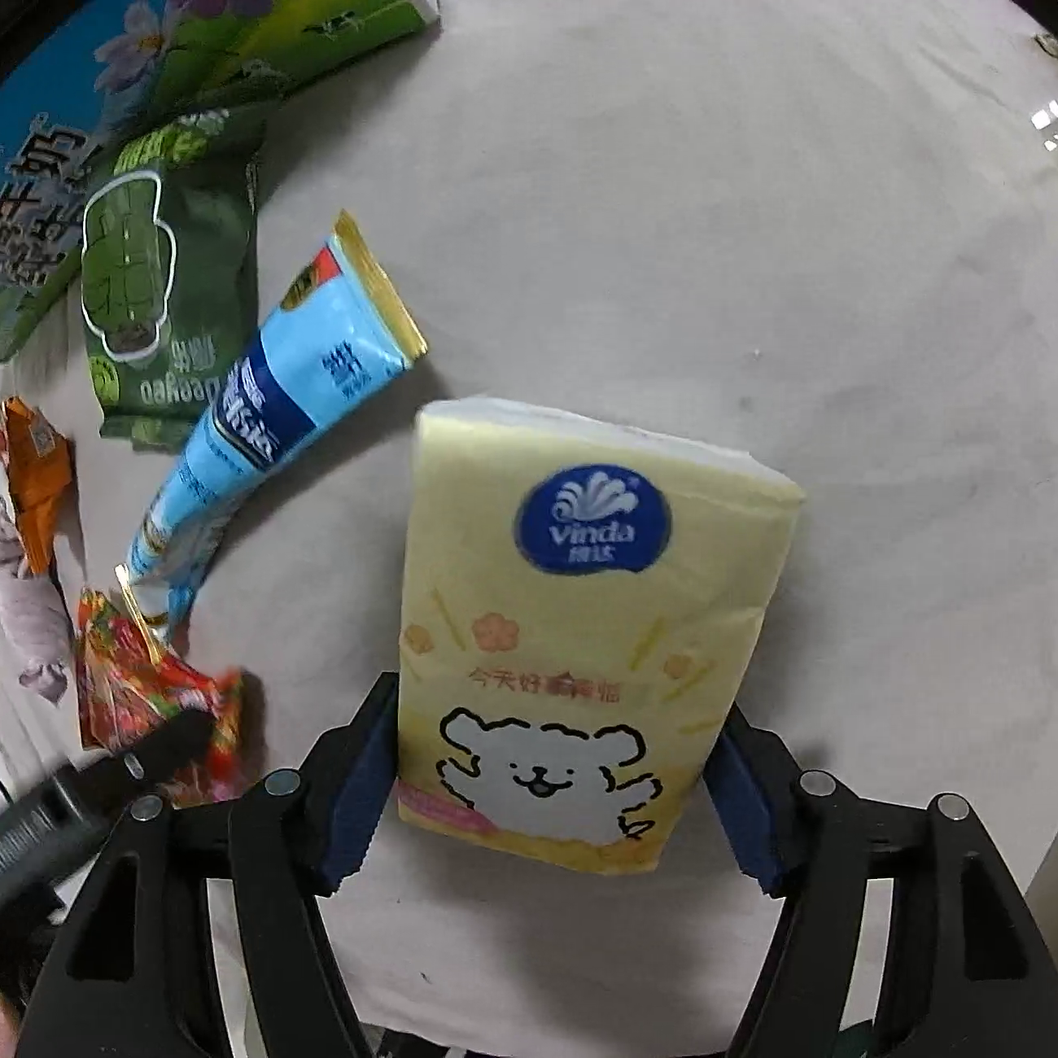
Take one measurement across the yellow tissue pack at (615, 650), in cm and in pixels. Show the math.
Actual size ≈ 6.1 cm
Opposite edges: (402, 603), (741, 679)
Size in pixels = sqrt((741 - 402)^2 + (679 - 603)^2) = 347 px
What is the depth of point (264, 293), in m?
0.119
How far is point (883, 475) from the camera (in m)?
0.096
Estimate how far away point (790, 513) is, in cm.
7.4
